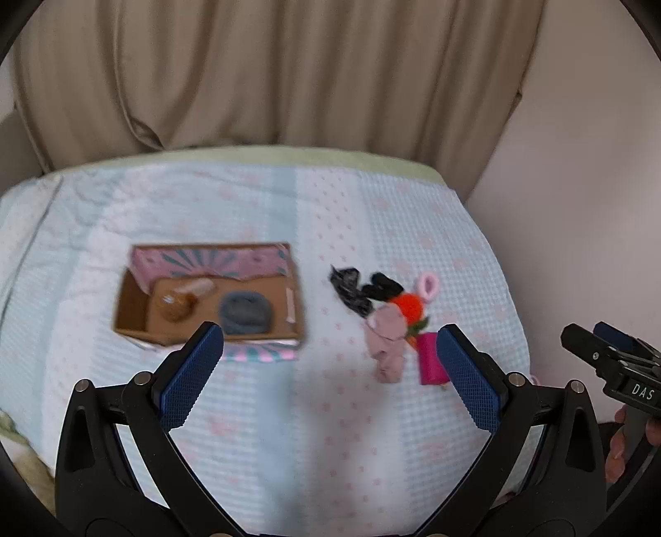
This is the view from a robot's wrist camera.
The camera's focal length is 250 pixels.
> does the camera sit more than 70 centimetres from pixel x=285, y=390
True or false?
false
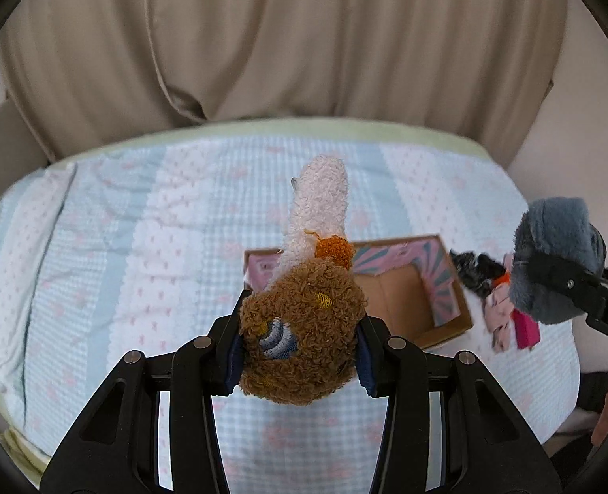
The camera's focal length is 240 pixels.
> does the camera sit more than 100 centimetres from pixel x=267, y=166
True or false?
false
